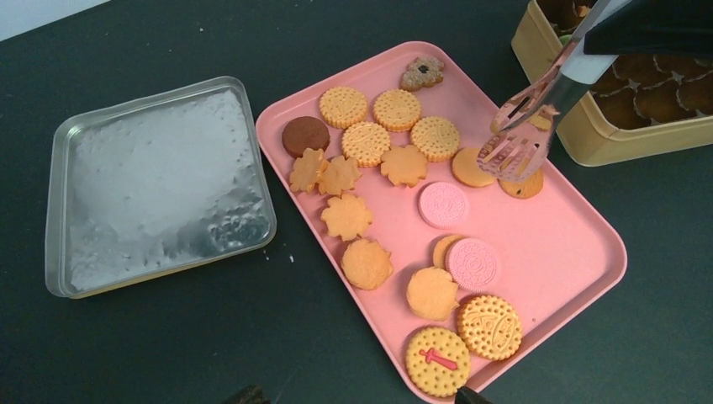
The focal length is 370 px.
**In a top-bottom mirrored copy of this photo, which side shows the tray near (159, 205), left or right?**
left

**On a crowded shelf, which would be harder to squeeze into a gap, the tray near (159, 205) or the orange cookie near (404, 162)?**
the tray

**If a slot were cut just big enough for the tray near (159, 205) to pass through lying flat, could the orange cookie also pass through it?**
yes

